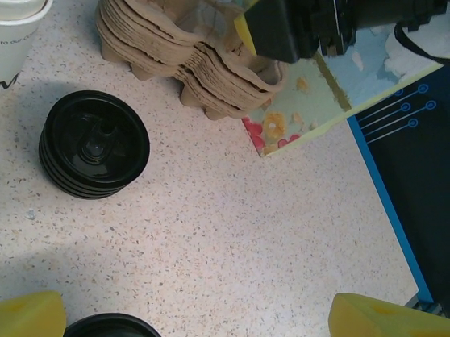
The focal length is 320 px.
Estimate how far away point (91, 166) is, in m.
0.28
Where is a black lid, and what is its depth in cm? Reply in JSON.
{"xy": [93, 140], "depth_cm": 28.0}
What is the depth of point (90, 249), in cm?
28.8
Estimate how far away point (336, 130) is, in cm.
63.6
